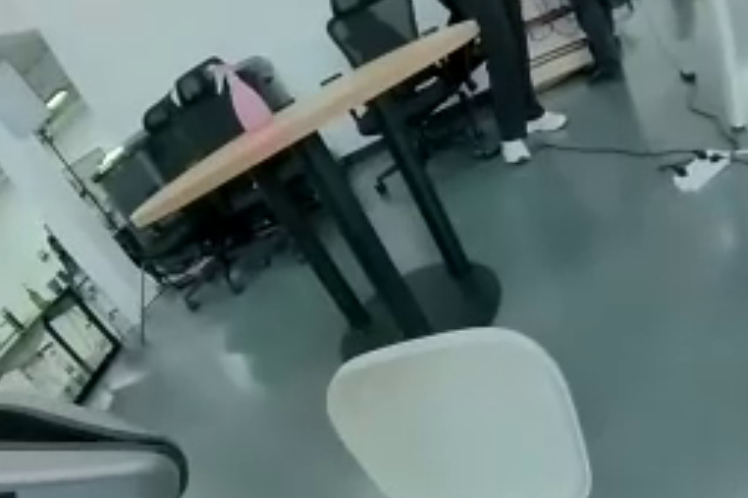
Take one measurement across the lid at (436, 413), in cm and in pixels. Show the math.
Real size ~ 20.8 cm
Edge pixels: (327, 389), (586, 446)
Size in pixels = sqrt((586 - 327)**2 + (446 - 389)**2) = 265 px
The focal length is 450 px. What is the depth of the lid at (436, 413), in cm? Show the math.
Depth = focal length * real size / size in pixels = 450 * 20.8 / 265 = 35.3 cm
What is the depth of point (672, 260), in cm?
107.1
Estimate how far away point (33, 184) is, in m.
2.497
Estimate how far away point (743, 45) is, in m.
2.031
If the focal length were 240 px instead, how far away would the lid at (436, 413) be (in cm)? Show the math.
Depth = focal length * real size / size in pixels = 240 * 20.8 / 265 = 18.8 cm
